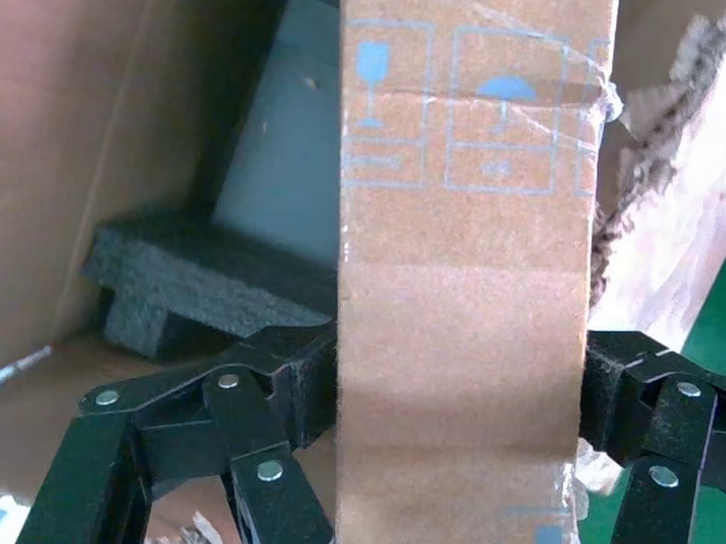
(1) Would you say pixel (106, 140) is behind pixel (500, 266), depth-wise, from the camera's view?
Solution: Yes
(2) Along the viewing direction, how far away is the box at pixel (464, 288)? Reply in plain English.
Solution: Approximately 0.118 metres.
(3) How far is pixel (80, 126) from me, looking through this camera? Reply in plain English.
Solution: 0.370 metres.
(4) Do you think pixel (280, 272) or pixel (0, 164) is closer to the camera? Reply in plain English.
Solution: It's pixel (0, 164).
